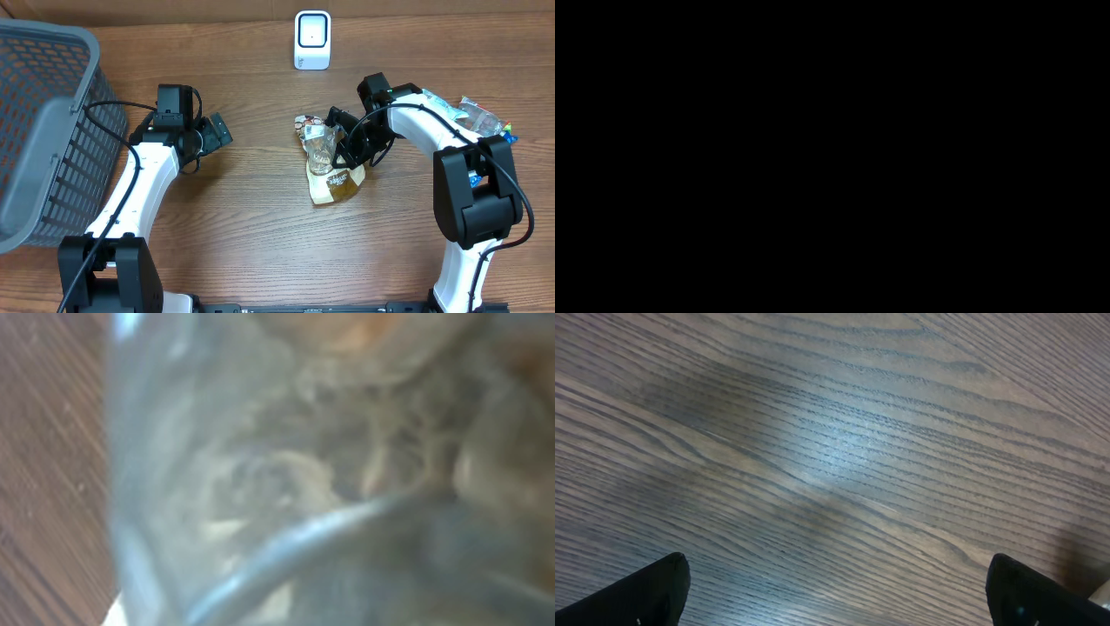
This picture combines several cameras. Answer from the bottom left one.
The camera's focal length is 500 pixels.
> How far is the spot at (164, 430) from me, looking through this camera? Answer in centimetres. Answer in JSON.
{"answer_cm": 15.0}
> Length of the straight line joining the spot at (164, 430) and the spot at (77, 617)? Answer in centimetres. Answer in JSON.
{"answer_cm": 9.2}
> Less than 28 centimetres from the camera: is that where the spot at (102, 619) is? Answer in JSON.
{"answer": true}
